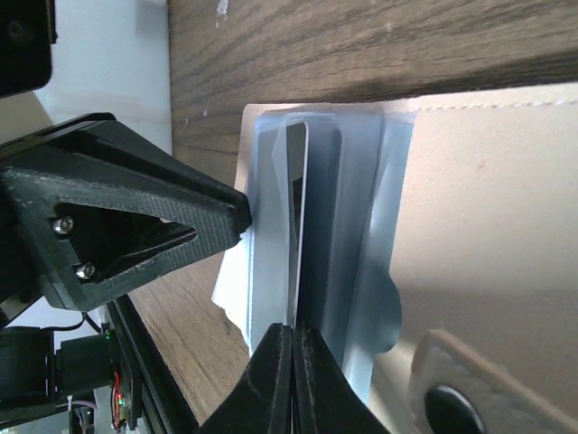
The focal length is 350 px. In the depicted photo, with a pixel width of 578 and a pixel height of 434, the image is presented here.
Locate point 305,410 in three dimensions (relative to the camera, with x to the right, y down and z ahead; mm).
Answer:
(3, 32, 59)

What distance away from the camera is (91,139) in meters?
0.141

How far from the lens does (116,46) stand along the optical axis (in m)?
0.237

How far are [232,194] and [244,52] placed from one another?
78 mm

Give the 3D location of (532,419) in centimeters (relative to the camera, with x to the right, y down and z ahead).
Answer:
(5.0, 4.1, 7.1)

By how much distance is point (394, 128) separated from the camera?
0.096 m

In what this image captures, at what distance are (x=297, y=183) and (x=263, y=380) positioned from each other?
52mm

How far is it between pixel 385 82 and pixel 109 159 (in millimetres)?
109

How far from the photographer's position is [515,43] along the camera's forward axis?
0.072 metres

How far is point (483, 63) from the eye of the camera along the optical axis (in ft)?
0.252

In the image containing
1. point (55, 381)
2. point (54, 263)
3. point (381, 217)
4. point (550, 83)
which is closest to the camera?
point (550, 83)

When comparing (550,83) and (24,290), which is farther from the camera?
(24,290)

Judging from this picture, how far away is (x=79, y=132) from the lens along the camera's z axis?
0.461 ft

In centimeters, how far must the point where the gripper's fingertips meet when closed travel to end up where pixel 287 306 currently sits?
1.0

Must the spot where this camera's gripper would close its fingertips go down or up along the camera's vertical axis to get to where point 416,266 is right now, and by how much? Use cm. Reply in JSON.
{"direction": "up", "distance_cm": 2.1}

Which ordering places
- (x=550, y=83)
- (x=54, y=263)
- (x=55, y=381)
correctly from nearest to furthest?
(x=550, y=83) → (x=54, y=263) → (x=55, y=381)

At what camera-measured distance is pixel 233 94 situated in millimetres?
178

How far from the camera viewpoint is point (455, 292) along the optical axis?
0.274ft

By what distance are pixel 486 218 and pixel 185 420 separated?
0.279 m

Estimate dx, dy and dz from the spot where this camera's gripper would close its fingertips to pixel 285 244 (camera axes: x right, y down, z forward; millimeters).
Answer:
(-2, -26, 10)

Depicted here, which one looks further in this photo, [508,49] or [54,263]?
[54,263]

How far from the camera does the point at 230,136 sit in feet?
0.595

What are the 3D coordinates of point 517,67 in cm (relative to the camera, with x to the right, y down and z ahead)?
(4.7, -3.1, 7.2)

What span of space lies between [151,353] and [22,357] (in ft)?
0.465

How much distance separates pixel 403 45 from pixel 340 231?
53 millimetres

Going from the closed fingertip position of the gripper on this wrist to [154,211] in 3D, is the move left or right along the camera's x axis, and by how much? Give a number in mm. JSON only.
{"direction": "left", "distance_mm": 48}

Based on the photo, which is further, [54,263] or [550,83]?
[54,263]
